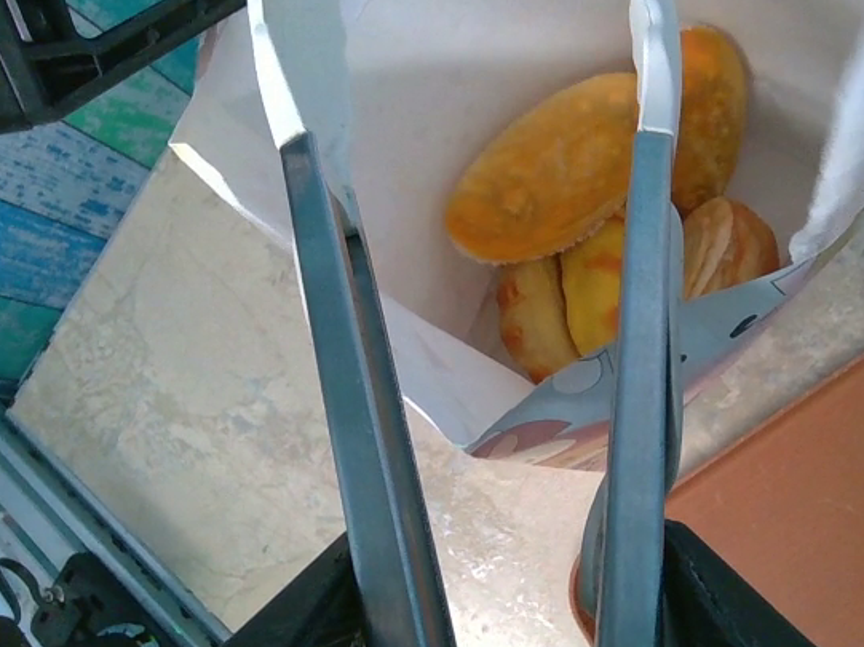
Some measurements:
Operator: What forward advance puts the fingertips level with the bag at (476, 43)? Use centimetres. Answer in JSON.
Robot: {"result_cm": 21.5}
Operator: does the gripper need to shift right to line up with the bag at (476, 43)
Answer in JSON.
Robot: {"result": false}
